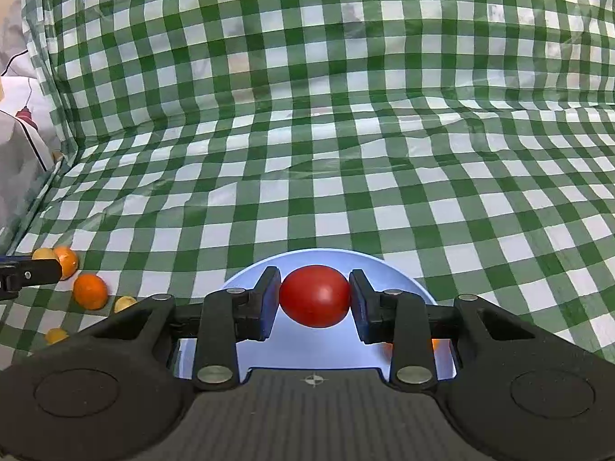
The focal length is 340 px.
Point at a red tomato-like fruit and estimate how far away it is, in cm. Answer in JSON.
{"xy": [314, 292], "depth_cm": 12.8}
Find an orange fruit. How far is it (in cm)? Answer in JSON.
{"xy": [90, 292], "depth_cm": 27.0}
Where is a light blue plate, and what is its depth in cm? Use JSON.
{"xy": [294, 345], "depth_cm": 24.9}
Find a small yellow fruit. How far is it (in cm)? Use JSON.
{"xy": [55, 333], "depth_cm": 23.4}
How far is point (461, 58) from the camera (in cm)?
49.4
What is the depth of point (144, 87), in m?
0.50
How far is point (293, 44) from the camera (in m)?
0.49
